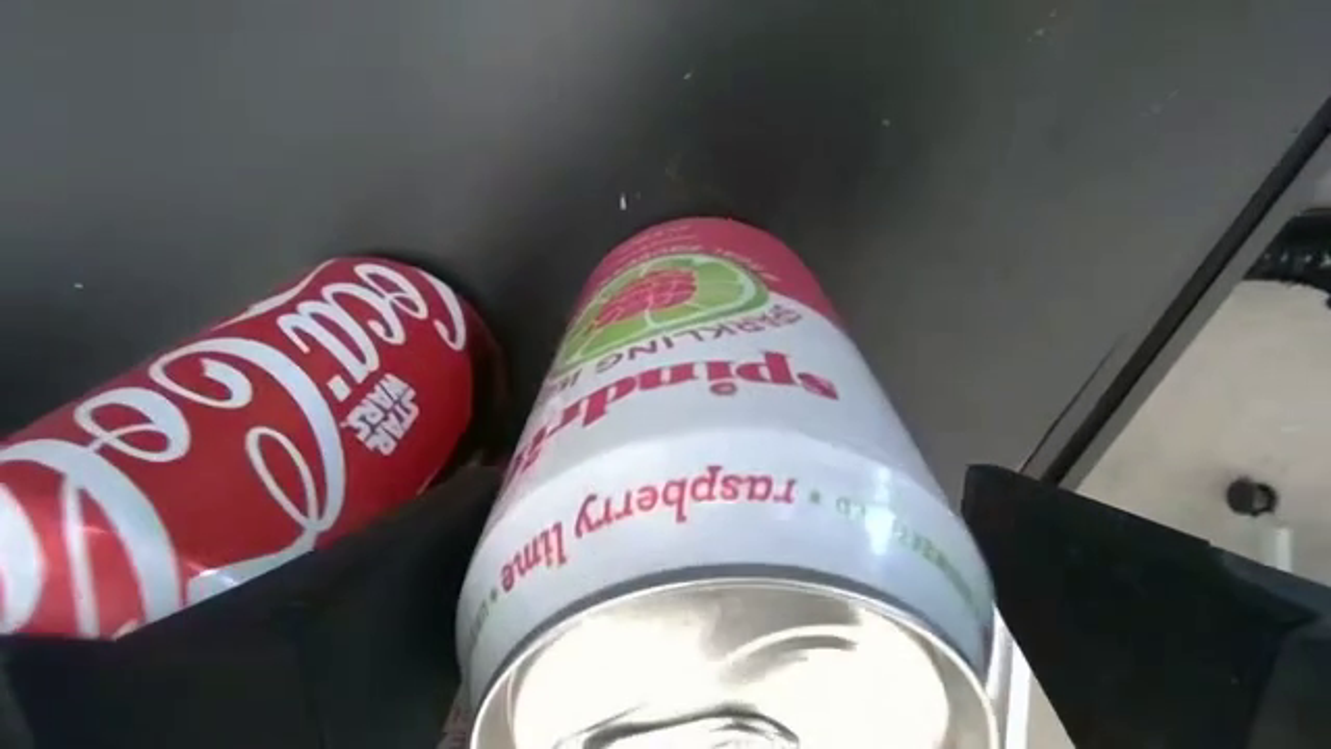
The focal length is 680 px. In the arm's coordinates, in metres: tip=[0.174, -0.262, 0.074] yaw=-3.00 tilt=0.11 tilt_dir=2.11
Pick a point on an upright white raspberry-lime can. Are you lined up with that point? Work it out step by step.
Upright white raspberry-lime can: pixel (718, 500)
Where the gripper would land: (733, 499)
Error right in the image: about -0.006 m
Error up in the image: about 0.026 m
Image right, in the arm's axes = (cos(yaw), sin(yaw)) = (cos(-3.00), sin(-3.00)) = (-0.990, -0.141)
Image up, in the arm's axes = (-sin(yaw), cos(yaw)) = (0.141, -0.990)
Move = error right * image right + error up * image up = -0.006 * (-0.990, -0.141) + 0.026 * (0.141, -0.990) = (0.010, -0.025) m
Target = tip + move = (0.174, -0.262) + (0.010, -0.025) = (0.184, -0.287) m
Length of the move = sqrt(0.010^2 + (-0.025)^2) = 0.027 m
Lined up (within 0.02 m)? 0.027 >= 0.02, so no
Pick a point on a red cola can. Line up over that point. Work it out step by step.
Red cola can: pixel (231, 446)
Where the gripper would land: (733, 499)
Error right in the image: about -0.074 m
Error up in the image: about 0.015 m
Image right, in the arm's axes = (cos(yaw), sin(yaw)) = (cos(-3.00), sin(-3.00)) = (-0.990, -0.141)
Image up, in the arm's axes = (-sin(yaw), cos(yaw)) = (0.141, -0.990)
Move = error right * image right + error up * image up = -0.074 * (-0.990, -0.141) + 0.015 * (0.141, -0.990) = (0.075, -0.004) m
Target = tip + move = (0.174, -0.262) + (0.075, -0.004) = (0.249, -0.266) m
Length of the move = sqrt(0.075^2 + (-0.004)^2) = 0.075 m
Lined up already (within 0.02 m)? 0.075 >= 0.02, so no
